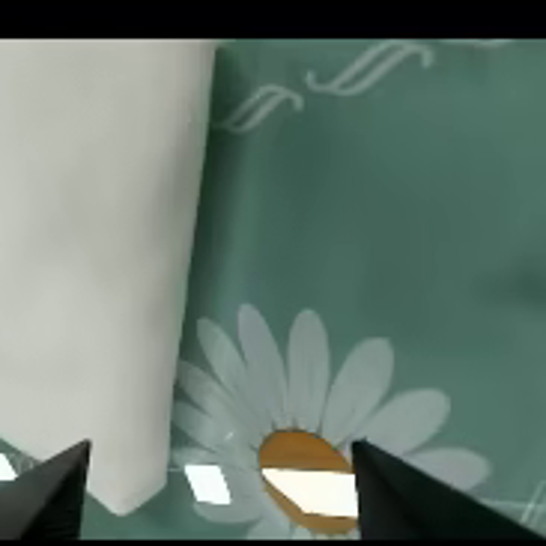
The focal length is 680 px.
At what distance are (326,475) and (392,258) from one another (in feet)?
0.267

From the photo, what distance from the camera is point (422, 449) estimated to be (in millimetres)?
201

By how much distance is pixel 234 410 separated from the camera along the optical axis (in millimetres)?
238

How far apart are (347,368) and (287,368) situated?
22 mm

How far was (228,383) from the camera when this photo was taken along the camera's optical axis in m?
0.236

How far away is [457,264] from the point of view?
18.0cm

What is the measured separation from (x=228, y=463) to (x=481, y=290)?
11.8cm

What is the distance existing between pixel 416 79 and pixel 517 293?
0.189 feet

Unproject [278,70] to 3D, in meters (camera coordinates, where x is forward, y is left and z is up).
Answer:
(0.190, -0.001, 0.055)

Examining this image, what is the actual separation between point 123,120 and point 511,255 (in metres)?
0.114

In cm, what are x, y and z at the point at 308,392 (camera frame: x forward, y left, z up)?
(21.8, -1.1, -3.8)

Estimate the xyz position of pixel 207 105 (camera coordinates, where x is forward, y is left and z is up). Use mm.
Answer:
(197, 19, 47)

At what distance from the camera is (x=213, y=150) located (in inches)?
8.25

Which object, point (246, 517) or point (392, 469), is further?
point (246, 517)

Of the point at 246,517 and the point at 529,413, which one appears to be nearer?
the point at 529,413

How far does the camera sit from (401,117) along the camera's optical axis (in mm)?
176

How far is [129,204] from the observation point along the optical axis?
213 millimetres

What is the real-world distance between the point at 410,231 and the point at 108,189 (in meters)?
0.094

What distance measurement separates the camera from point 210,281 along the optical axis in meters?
0.227

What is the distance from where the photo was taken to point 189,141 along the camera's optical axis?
20.0cm
